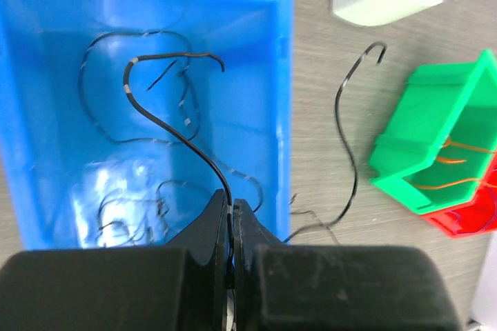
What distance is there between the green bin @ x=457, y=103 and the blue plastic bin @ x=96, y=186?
Roughly 37.5 centimetres in a straight line.
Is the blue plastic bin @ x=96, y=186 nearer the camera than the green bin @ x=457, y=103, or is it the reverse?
the blue plastic bin
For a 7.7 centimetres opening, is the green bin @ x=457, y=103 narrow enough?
No.
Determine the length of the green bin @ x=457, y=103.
I'd put the green bin @ x=457, y=103 at 19.8 centimetres.
